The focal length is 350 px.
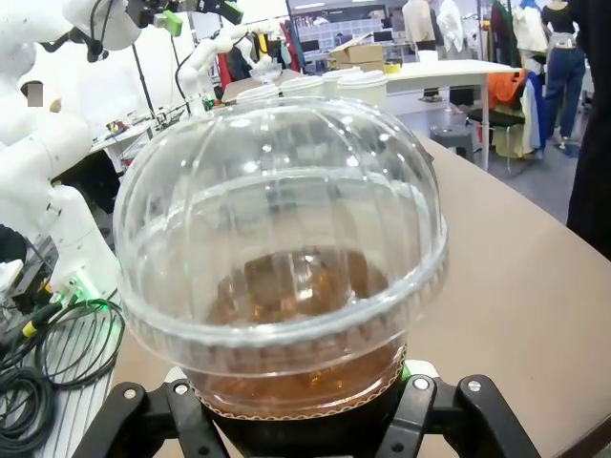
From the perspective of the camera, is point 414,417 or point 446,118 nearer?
point 414,417

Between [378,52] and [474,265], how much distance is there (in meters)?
1.559

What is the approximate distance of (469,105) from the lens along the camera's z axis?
12.232 ft

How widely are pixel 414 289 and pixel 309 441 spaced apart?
0.049m

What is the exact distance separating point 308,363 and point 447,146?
94.28 inches

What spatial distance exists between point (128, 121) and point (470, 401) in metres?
2.603

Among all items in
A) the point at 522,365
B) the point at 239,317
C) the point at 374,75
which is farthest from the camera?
the point at 374,75

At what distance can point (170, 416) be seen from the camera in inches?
3.44

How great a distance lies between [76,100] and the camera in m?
1.911

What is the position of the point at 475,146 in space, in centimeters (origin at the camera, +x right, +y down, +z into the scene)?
(141.6, -76.6, 258.0)

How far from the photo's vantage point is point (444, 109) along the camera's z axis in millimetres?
4118

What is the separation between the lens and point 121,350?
0.349 meters

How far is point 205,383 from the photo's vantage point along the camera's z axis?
7.9 cm

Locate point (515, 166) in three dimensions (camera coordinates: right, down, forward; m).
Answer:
(1.726, -0.592, 2.455)

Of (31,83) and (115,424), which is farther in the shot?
(31,83)

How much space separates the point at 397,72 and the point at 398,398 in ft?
6.445

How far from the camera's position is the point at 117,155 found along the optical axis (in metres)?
2.122

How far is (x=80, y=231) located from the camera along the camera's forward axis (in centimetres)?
61.5

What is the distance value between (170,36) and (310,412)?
114.18 inches

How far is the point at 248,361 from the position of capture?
70mm

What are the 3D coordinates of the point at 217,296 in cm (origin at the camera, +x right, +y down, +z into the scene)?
(-2.0, 1.3, 7.5)

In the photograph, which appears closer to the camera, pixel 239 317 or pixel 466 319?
pixel 239 317

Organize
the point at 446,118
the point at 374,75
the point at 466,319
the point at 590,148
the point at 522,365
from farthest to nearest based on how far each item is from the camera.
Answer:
1. the point at 446,118
2. the point at 374,75
3. the point at 590,148
4. the point at 466,319
5. the point at 522,365
